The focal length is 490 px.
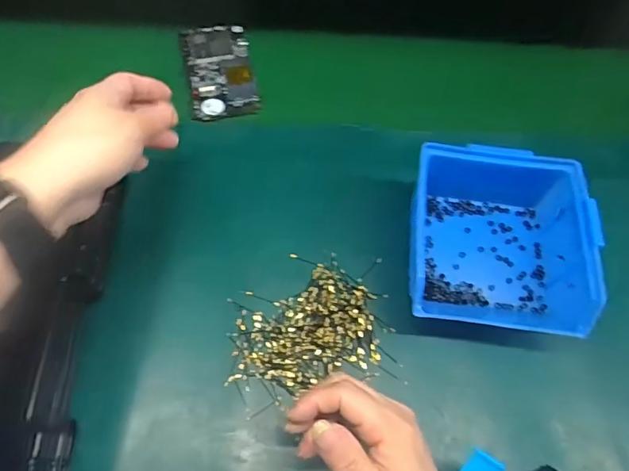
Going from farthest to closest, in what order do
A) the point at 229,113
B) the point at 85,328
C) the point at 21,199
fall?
the point at 229,113 > the point at 85,328 > the point at 21,199

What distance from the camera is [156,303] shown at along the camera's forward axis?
1.233 ft

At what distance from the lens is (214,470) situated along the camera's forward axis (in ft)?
1.077

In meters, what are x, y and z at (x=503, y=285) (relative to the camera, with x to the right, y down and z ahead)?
(0.152, 0.040, 0.389)

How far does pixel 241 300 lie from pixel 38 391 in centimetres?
14.5

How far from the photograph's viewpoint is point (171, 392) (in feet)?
1.153

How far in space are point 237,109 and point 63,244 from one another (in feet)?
0.692

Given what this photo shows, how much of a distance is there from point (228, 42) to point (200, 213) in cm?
21.6

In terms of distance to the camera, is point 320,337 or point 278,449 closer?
point 278,449

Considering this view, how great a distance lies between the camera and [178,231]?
0.406 meters

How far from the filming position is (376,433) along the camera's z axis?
256mm

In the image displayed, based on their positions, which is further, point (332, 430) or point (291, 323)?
point (291, 323)

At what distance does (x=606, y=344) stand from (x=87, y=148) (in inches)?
16.23

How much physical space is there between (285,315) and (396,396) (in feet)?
0.329

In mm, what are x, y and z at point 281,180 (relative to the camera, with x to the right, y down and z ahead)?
(-29, -49, 429)

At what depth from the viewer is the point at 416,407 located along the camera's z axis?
13.71 inches

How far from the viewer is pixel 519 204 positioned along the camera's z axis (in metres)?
0.423

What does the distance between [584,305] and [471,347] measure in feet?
0.280

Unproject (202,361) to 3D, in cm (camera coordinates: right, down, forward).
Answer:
(-8.3, 9.3, 35.8)

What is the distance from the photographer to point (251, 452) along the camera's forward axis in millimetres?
328

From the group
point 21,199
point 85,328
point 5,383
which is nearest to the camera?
point 21,199

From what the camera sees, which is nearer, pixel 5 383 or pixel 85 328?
pixel 5 383

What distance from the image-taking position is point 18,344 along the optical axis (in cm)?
31.9
